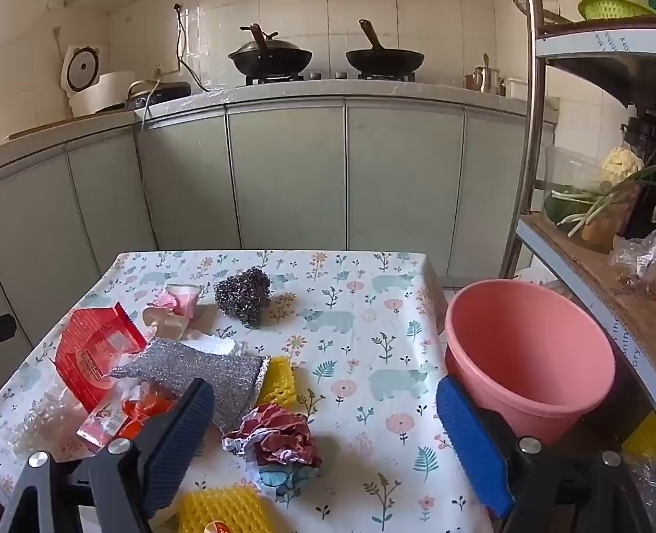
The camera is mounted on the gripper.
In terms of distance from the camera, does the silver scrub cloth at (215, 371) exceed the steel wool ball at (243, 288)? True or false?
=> false
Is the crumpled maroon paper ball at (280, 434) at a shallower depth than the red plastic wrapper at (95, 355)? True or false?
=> true
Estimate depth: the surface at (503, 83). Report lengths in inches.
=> 42.4
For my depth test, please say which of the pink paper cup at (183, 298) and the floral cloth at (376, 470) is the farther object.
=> pink paper cup
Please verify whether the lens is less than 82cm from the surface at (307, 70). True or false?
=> false
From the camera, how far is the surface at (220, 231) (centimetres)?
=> 116.4
